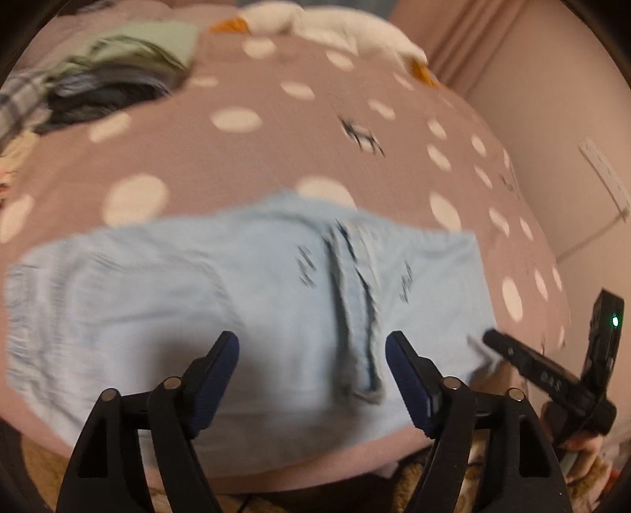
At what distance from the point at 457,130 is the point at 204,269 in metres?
0.786

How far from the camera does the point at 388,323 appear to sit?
0.650 ft

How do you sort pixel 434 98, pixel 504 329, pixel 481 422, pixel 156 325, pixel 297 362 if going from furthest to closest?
pixel 434 98, pixel 504 329, pixel 297 362, pixel 156 325, pixel 481 422

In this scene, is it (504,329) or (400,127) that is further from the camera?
(400,127)

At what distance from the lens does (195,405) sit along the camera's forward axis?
6.4 cm

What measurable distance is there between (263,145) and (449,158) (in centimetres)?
43.2

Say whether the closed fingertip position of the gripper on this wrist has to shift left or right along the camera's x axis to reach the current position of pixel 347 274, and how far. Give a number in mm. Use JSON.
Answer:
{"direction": "right", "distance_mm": 28}

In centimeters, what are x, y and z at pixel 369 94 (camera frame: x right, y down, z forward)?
(13.2, -42.7, 46.7)

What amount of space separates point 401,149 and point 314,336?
0.376m

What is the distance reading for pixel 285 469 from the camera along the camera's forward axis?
128mm

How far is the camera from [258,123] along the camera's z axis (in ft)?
0.964

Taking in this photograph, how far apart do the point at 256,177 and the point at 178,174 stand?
3.37 inches

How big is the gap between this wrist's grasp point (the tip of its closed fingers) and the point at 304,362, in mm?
43

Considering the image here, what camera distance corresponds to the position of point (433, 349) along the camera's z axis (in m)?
0.203

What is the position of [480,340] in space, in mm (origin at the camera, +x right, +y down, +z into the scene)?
(192, 80, 228)

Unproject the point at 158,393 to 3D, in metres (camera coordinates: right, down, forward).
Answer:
(-0.053, 0.041, 0.062)

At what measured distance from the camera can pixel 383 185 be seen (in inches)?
12.04

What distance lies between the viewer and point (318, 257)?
0.203m

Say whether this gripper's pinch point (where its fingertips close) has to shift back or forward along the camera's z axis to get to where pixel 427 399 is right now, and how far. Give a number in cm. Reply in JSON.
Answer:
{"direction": "back", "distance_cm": 6.2}

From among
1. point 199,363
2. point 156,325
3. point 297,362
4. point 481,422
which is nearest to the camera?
point 481,422

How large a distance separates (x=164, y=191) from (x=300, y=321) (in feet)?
0.592

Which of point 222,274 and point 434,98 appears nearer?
point 222,274

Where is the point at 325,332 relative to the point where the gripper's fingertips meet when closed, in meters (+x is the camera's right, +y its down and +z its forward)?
(0.008, 0.010, 0.048)

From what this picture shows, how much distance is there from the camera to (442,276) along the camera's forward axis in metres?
0.243

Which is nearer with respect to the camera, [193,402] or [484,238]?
[193,402]

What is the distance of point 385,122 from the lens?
1.406 ft

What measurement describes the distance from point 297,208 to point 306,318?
93 mm
